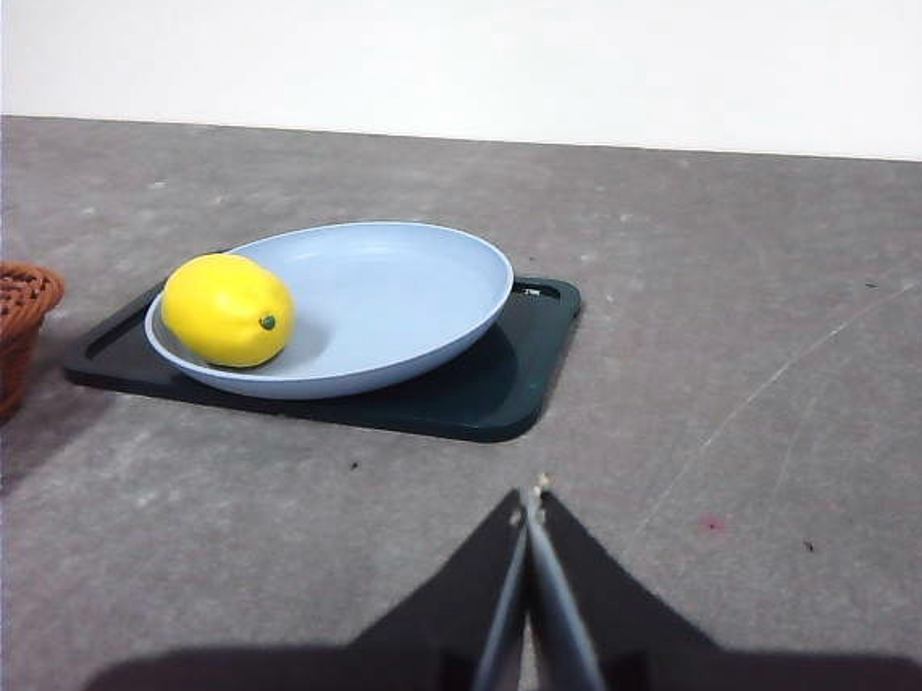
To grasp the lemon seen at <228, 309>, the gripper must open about 6.4 centimetres.
